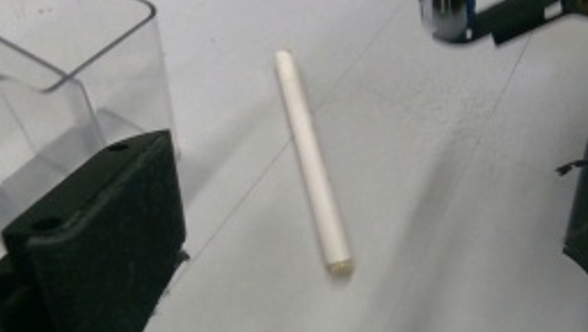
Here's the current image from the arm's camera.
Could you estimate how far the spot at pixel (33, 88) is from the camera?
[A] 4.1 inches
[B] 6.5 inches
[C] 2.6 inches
[B]
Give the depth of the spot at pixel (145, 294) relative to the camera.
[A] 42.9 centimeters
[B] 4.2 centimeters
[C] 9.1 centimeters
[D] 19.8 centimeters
[C]
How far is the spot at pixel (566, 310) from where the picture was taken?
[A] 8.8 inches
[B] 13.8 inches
[A]
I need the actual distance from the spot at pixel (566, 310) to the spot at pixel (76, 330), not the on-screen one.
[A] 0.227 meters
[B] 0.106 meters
[A]
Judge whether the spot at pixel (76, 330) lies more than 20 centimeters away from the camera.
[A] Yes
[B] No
[B]
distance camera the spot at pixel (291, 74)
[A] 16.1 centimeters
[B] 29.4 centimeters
[B]
